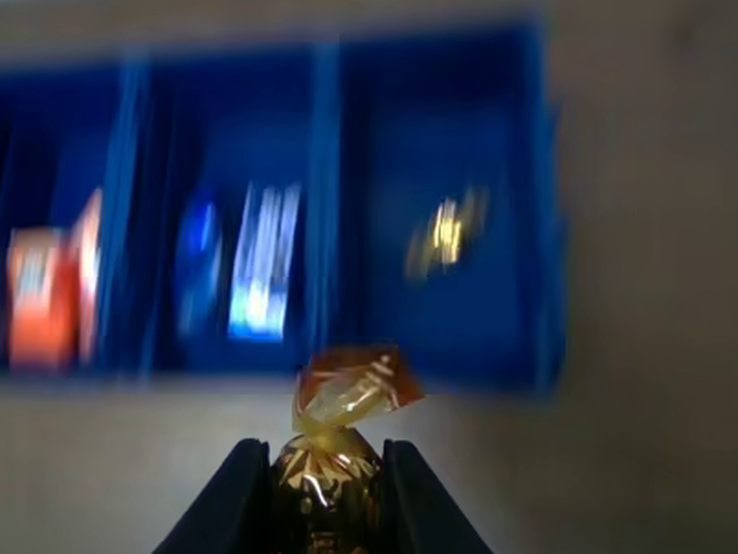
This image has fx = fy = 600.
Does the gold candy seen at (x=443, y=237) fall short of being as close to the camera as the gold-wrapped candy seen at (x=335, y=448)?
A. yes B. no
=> A
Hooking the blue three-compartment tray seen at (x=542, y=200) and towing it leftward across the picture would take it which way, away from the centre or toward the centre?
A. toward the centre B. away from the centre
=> A
